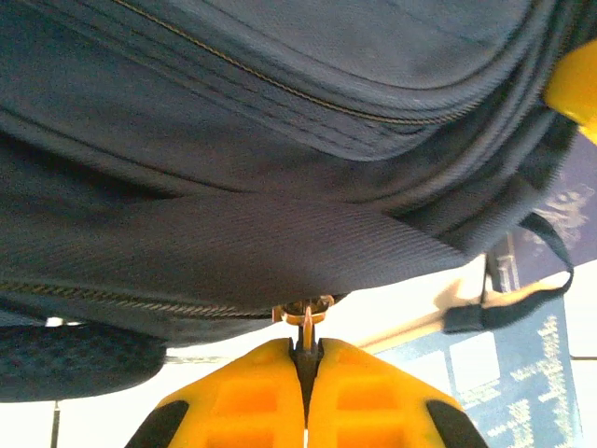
the point at (562,245) camera range ... 20 centimeters
lens-to-point at (553,205) distance ... 20 centimeters
the point at (375,401) → the point at (113,422) length ... 13 centimeters
farther target (the point at (375,401), the point at (113,422)) ... the point at (113,422)
the point at (562,245) to the point at (553,205) straight line ... 2 centimeters
the point at (572,376) → the point at (512,348) length ... 5 centimeters
the point at (493,399) depth ... 20 centimeters
